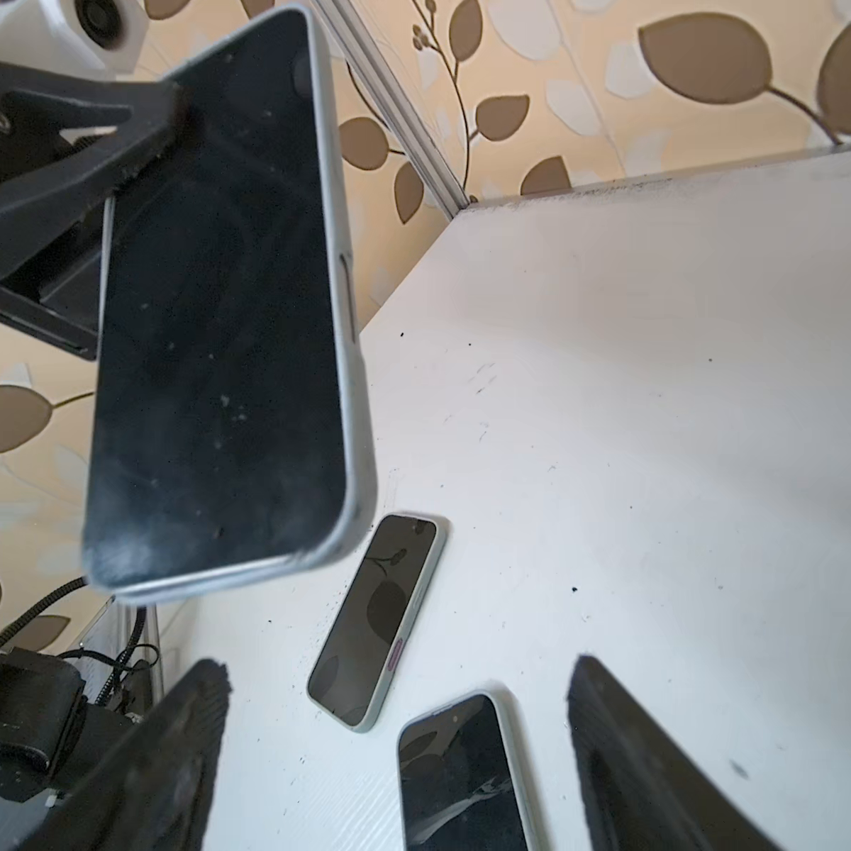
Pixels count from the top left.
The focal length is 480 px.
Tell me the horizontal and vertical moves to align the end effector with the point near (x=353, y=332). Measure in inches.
Left: 0.3 in, up: 2.2 in.

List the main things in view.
Three phones, black grippers, white table, leaf-patterned wallpaper, black cables

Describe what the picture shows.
A black gripper at the upper left holds a phone above a white surface where two more phones lie, with leaf-patterned wallpaper behind and another gripper's dark fingers at the bottom.

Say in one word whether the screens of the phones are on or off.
Off

